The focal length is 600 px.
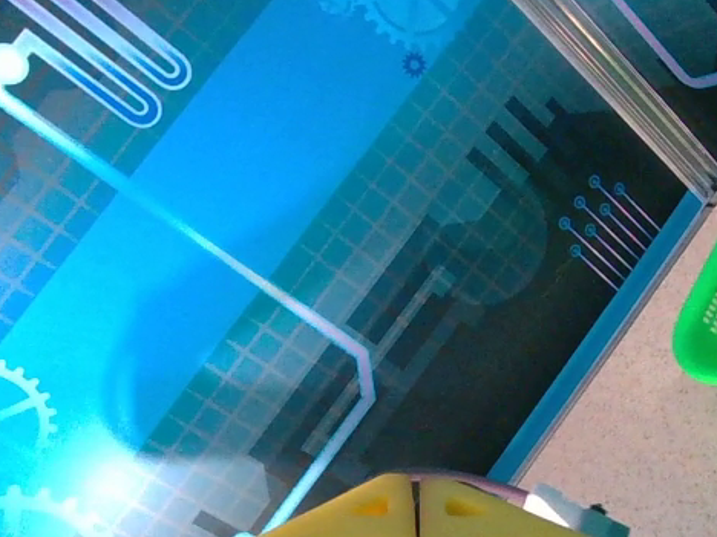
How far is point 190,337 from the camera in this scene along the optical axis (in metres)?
0.72

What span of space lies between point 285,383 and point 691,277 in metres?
0.53

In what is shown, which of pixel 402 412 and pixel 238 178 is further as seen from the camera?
pixel 402 412

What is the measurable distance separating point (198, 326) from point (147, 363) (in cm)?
7.1

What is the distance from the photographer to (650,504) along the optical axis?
1.873 feet

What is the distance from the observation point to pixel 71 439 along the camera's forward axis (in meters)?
0.71

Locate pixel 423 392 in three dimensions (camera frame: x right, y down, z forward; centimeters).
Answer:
(8.8, 16.6, 79.5)

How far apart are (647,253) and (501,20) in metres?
0.39

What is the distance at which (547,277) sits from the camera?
818mm

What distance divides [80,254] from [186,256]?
11.1cm

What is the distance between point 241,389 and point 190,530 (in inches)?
7.42

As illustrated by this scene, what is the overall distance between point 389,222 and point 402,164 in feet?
0.24

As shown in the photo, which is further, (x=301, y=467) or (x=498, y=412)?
(x=498, y=412)

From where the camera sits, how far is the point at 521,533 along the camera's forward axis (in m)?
0.07

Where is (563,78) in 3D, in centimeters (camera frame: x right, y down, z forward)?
(27.5, -25.5, 79.0)

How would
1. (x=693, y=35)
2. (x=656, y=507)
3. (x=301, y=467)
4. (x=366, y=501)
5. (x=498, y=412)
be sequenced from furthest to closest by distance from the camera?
1. (x=498, y=412)
2. (x=301, y=467)
3. (x=693, y=35)
4. (x=656, y=507)
5. (x=366, y=501)

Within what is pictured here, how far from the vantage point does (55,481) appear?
71.0 cm

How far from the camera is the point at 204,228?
2.340ft

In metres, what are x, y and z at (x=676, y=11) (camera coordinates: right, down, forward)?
(0.355, -0.289, 0.646)

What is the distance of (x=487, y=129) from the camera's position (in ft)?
2.54

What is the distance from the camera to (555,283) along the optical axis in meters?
0.82

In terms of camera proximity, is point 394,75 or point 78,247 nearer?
point 78,247

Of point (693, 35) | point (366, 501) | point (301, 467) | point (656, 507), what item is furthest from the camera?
point (301, 467)
